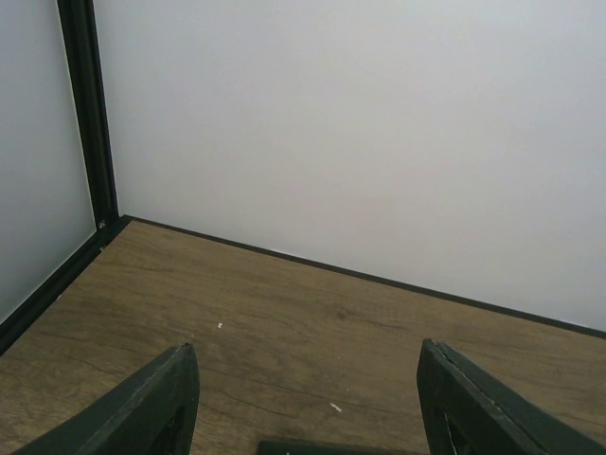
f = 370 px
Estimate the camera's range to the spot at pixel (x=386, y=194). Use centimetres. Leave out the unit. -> 57.3
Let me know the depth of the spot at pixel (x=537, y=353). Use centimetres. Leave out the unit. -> 57.2
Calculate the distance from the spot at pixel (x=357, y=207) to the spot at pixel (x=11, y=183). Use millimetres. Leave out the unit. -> 467
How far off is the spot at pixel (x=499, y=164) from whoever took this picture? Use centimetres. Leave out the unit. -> 52.1
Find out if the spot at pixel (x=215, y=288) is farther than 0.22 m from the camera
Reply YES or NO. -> YES
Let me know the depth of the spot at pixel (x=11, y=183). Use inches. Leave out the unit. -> 17.9
